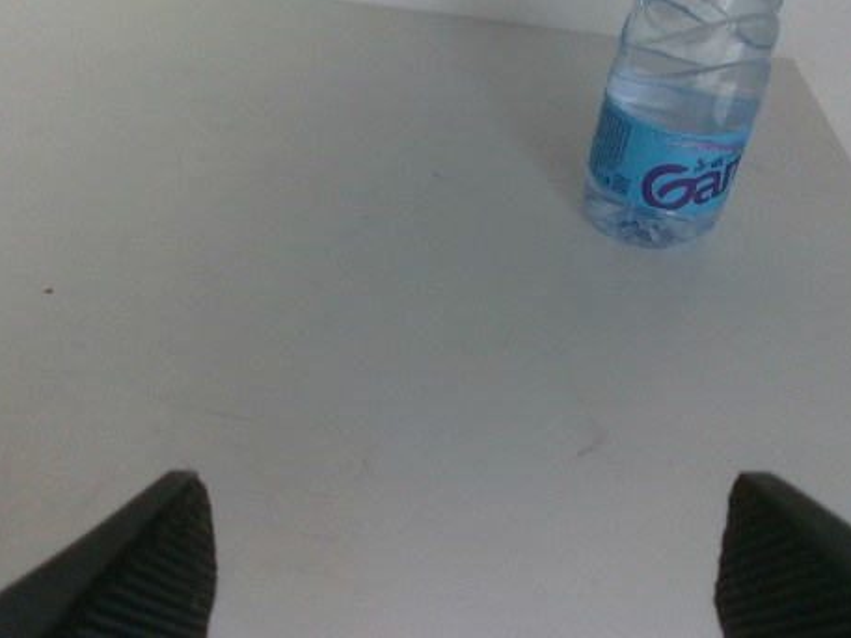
the bottle distance from fingertips:
28cm
